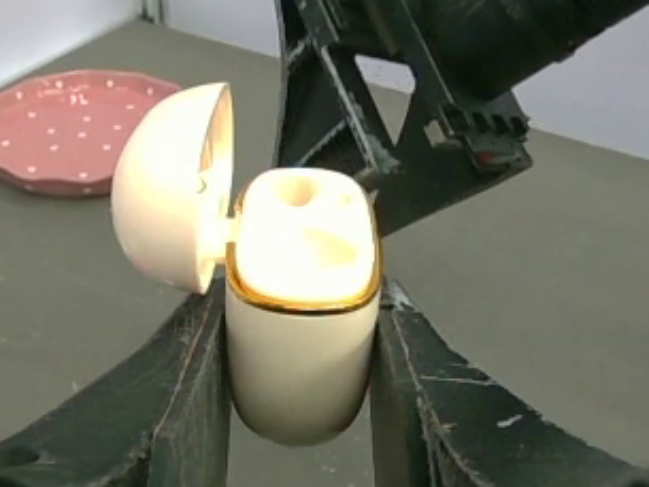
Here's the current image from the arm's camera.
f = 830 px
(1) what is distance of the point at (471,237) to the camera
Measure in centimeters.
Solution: 65.1
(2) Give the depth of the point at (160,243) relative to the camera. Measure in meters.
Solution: 0.111
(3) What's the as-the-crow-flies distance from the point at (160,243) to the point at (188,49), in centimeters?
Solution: 82.6
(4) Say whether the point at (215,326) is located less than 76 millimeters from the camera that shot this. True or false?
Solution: False.
